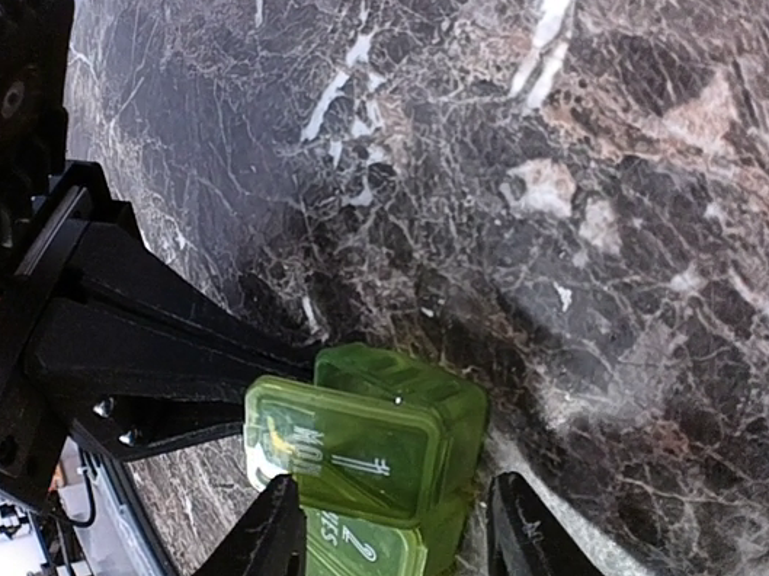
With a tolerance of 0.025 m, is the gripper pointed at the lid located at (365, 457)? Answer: yes
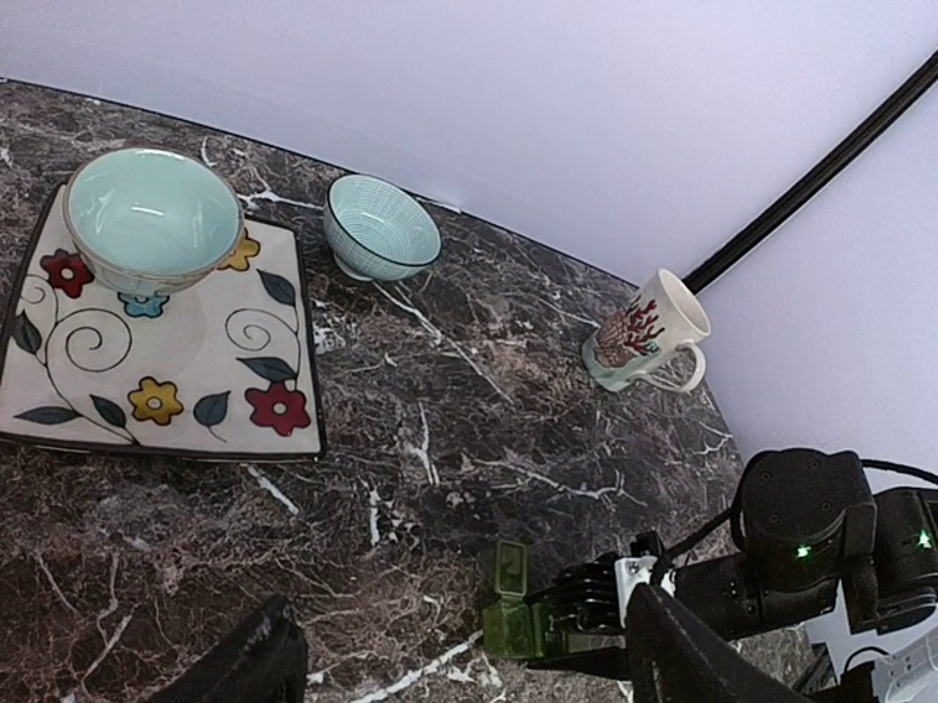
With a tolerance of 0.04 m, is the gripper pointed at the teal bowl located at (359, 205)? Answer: no
